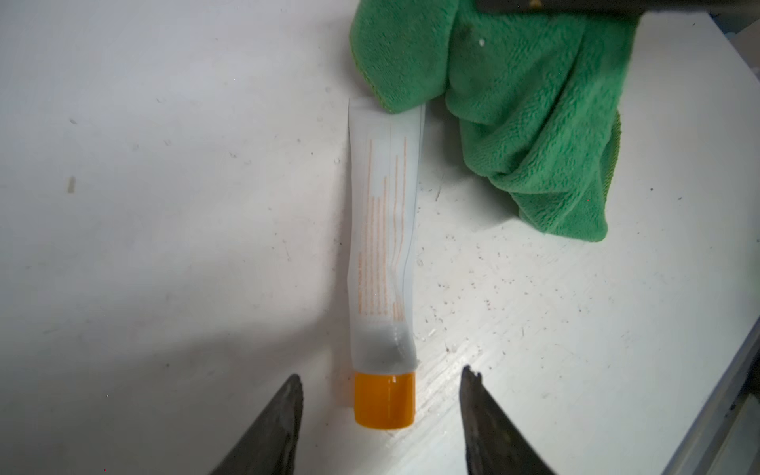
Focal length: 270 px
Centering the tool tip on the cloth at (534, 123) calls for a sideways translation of 6.8 cm right.
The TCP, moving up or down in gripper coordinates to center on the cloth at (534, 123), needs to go 7.6 cm up.
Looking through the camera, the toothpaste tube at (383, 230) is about 14.0 cm away.
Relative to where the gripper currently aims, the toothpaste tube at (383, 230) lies 0.2 cm right and 2.7 cm up.
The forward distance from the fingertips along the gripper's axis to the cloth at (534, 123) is 6.1 cm.
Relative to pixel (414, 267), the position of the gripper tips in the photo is lower.
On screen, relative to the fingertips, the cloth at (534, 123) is higher.
